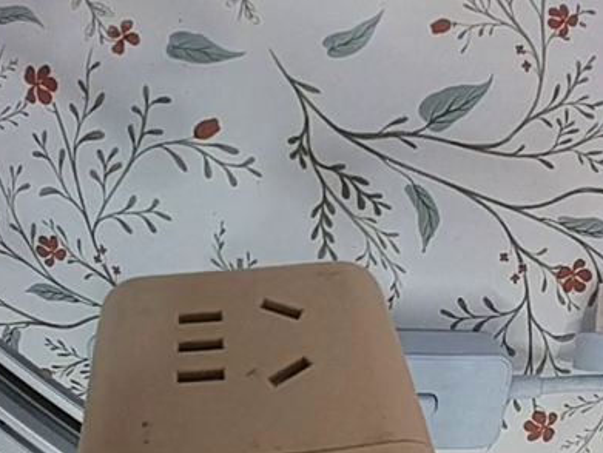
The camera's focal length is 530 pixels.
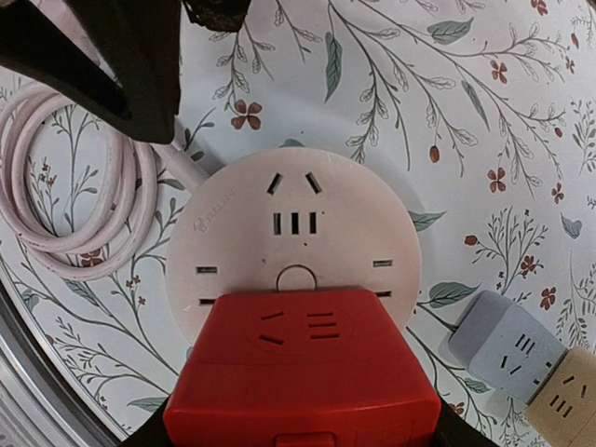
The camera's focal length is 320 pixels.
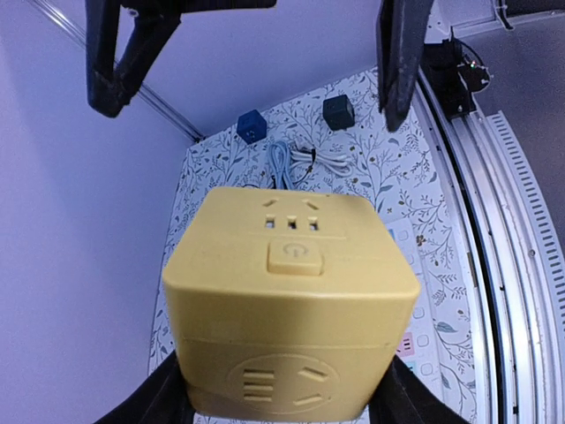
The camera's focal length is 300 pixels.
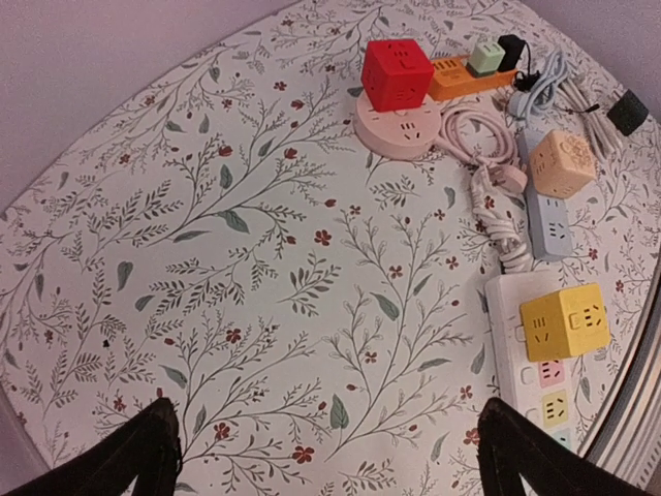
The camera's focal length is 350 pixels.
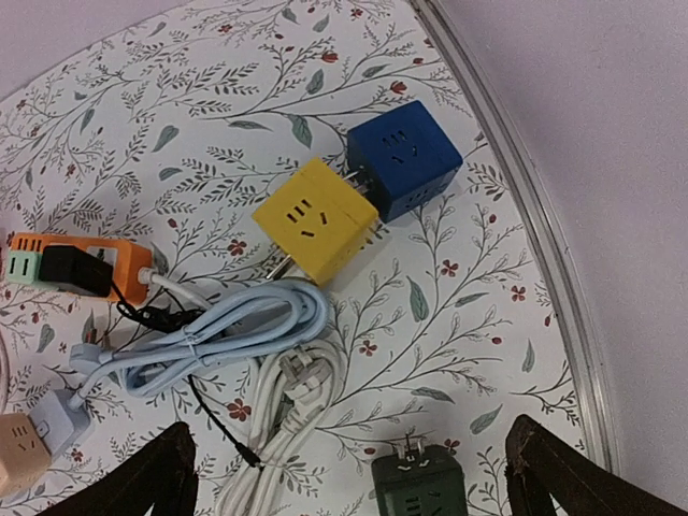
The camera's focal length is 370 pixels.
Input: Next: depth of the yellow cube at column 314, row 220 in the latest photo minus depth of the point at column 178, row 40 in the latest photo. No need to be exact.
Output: -11 cm.
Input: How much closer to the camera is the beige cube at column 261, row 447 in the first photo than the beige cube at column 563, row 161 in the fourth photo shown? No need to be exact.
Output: 23 cm.
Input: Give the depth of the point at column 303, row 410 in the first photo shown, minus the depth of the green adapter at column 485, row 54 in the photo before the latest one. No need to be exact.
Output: -29 cm.
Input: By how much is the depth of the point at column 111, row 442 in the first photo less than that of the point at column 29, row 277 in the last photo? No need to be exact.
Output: 13 cm.
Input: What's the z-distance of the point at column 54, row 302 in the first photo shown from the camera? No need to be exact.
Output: 23 cm.
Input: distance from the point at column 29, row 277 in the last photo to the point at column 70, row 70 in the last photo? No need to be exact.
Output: 30 cm.
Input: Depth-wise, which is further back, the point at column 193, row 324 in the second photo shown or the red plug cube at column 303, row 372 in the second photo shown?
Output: The point at column 193, row 324 in the second photo shown.
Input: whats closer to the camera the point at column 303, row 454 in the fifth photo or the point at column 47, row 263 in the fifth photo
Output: The point at column 47, row 263 in the fifth photo.
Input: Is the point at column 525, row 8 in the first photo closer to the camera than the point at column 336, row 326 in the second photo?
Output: No.
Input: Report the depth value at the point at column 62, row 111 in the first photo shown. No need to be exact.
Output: 21 cm.
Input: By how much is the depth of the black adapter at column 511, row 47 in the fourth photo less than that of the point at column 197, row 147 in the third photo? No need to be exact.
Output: 57 cm.
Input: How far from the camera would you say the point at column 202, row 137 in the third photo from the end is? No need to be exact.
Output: 102 cm.
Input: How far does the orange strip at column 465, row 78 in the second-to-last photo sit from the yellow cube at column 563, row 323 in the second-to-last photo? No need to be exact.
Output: 33 cm.
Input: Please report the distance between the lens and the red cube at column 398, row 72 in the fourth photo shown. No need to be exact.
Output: 32 cm.
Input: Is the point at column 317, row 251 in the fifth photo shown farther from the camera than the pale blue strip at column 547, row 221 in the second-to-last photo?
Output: No.
